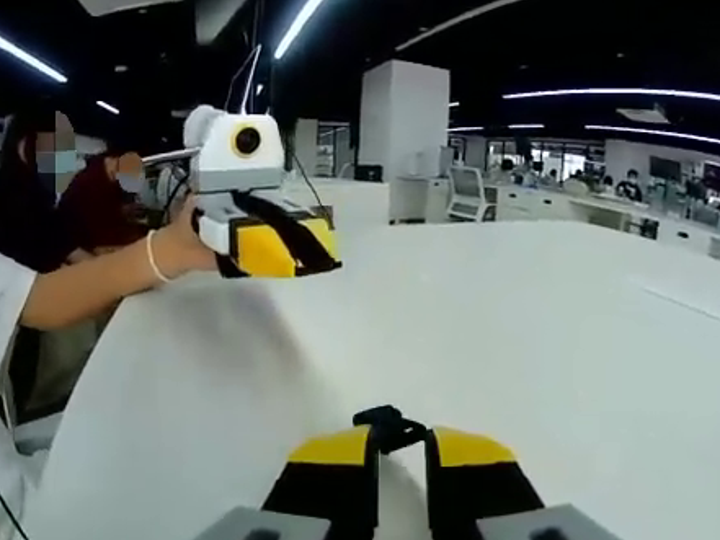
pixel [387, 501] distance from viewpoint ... 0.116 m.
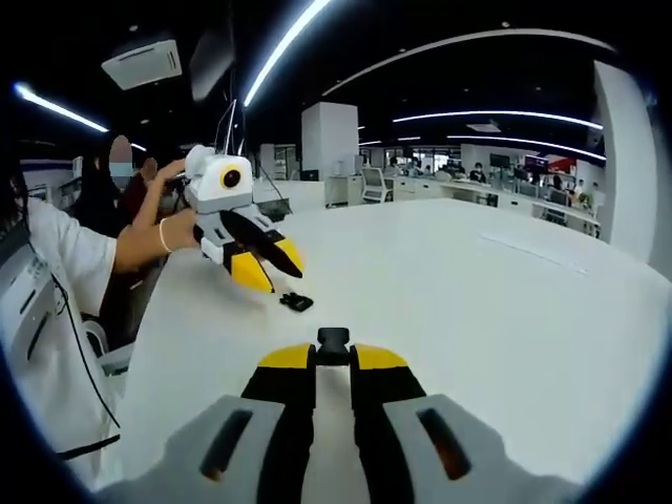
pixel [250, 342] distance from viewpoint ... 0.164 m.
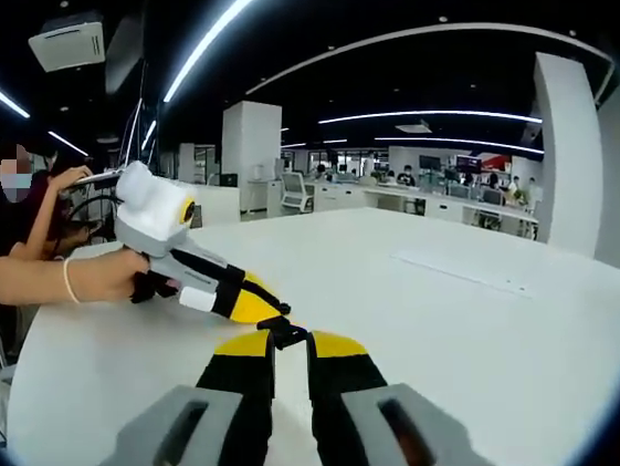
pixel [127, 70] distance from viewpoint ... 0.466 m.
